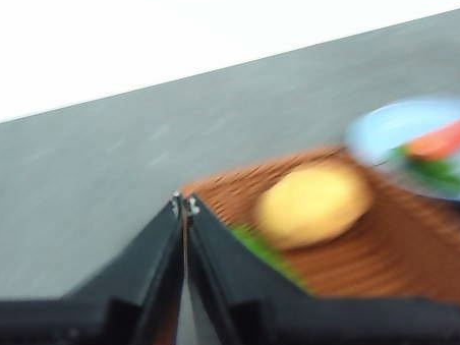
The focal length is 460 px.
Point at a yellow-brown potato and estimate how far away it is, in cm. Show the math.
Location: (312, 204)
Opposite edges: (288, 173), (335, 237)
Span in the image = sqrt((335 - 288)**2 + (237 - 173)**2) = 79 px
Actual span ~ 6.4 cm
Depth = focal length * actual span / span in the image = 460 * 6.4 / 79 = 37.3 cm
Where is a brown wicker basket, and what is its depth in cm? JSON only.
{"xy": [381, 248], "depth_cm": 39.1}
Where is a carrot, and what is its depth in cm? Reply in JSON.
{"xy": [446, 137], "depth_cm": 51.2}
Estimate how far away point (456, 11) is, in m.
0.90
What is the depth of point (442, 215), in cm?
34.8
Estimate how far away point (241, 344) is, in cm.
6.7
